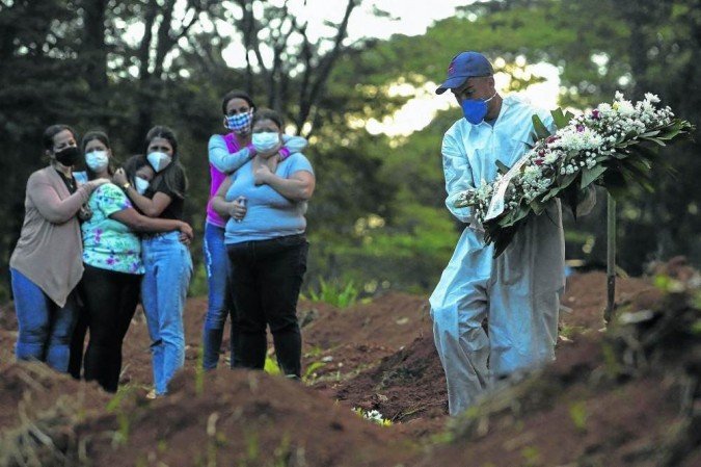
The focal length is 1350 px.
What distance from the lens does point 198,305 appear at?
17.5m

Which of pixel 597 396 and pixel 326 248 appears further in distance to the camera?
pixel 326 248

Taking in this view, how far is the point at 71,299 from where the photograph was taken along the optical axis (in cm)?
879

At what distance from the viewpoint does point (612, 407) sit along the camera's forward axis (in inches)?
159

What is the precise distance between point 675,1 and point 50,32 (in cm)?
1454

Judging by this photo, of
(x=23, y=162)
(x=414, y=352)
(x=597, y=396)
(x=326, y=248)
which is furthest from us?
(x=326, y=248)

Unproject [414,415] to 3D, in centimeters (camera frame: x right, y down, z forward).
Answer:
(41, 116, 862)

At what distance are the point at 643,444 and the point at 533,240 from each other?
384 cm

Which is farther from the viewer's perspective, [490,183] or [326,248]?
[326,248]

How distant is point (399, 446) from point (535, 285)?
2.95 m

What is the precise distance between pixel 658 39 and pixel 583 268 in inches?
302

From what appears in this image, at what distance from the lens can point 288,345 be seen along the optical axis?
8.93 metres

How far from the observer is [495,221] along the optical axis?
23.9ft

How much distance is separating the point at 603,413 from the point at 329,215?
2357 cm

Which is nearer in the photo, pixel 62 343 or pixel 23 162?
pixel 62 343

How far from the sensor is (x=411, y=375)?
35.2 ft

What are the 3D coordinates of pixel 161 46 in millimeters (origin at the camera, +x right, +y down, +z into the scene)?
(-3130, -3096, 22297)

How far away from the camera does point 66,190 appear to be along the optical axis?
29.1 ft

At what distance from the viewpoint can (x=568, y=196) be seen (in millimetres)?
7395

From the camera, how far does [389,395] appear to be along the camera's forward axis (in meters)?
9.84

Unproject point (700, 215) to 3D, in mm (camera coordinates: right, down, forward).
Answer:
(7766, -392, 29875)

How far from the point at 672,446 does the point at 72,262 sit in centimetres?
568

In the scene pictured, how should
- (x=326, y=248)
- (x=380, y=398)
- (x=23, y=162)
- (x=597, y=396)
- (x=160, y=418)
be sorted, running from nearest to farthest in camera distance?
(x=597, y=396) → (x=160, y=418) → (x=380, y=398) → (x=23, y=162) → (x=326, y=248)
